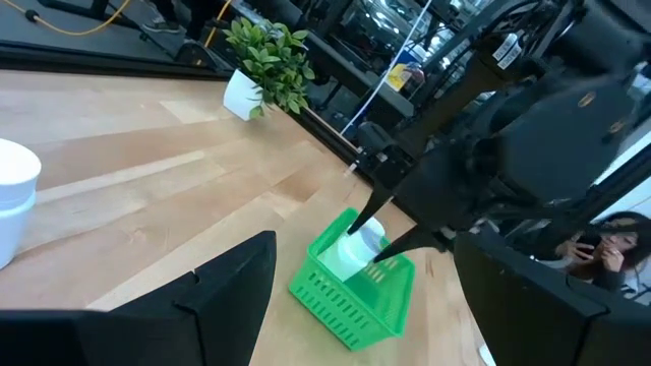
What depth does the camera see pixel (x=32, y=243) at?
8.2 inches.

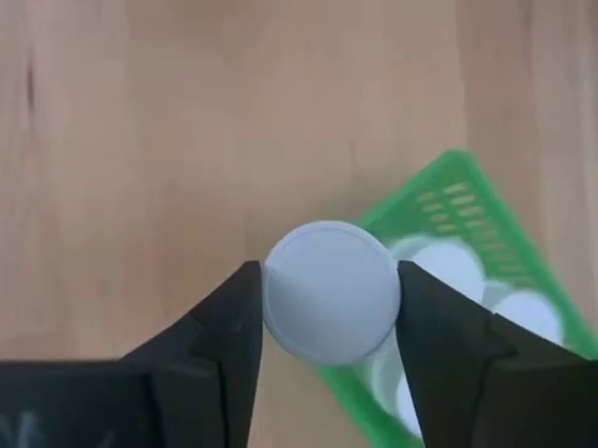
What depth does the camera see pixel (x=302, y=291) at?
3.9 inches.

